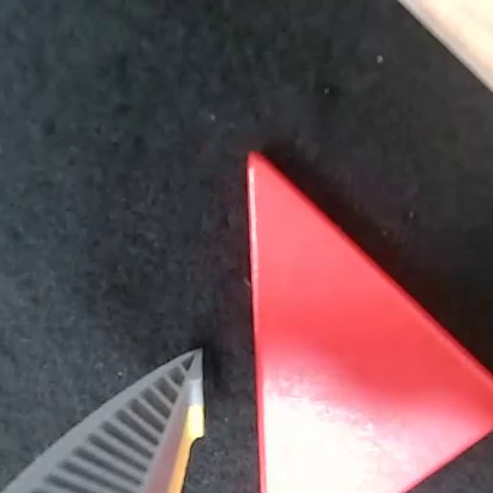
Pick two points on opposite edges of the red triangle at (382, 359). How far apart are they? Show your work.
True size ~ 4.1 cm
Endpoints: (258, 365), (470, 356)
Size in pixels = sqrt((470 - 258)**2 + (365 - 356)**2) = 212 px
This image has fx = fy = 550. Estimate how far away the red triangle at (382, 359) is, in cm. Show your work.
Depth = focal length * true size / size in pixels = 550 * 4.1 / 212 = 10.6 cm
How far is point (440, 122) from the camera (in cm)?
9.6
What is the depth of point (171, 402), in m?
0.108
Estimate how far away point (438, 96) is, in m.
0.094
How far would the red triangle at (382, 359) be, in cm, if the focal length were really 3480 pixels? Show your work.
Depth = focal length * true size / size in pixels = 3480 * 4.1 / 212 = 67.3 cm
